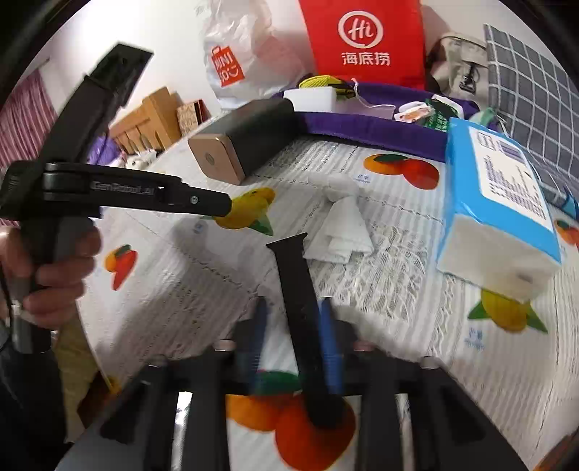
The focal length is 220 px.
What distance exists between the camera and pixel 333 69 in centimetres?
34.7

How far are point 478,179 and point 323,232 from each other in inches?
4.73

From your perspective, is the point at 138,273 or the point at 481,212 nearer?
the point at 481,212

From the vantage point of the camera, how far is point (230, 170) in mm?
228

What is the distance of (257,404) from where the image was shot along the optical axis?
4.12 inches

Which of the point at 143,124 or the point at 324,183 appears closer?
the point at 324,183

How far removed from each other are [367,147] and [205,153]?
0.631 ft

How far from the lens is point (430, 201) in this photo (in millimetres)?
172

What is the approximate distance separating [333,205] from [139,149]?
1515mm

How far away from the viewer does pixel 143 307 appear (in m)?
0.163

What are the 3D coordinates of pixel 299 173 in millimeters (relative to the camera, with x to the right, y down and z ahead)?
(6, -78, 231)

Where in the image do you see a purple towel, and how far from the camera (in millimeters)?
[380, 126], 214 millimeters

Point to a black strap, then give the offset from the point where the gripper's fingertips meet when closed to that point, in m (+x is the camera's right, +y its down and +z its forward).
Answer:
(295,290), offset (0.000, -0.008, 0.017)

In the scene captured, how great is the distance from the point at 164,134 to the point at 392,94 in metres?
0.922

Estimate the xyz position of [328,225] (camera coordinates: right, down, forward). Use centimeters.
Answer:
(2.7, -1.6, 17.0)

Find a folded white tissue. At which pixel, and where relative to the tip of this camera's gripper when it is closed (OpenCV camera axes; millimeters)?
(344, 225), offset (37, -52, 35)

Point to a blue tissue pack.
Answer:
[503, 202]

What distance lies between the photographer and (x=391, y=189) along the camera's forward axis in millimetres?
189

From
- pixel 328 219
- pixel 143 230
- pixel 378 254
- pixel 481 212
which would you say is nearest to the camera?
pixel 481 212

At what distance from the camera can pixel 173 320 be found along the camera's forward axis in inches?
5.90

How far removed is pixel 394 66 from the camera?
28.0 cm
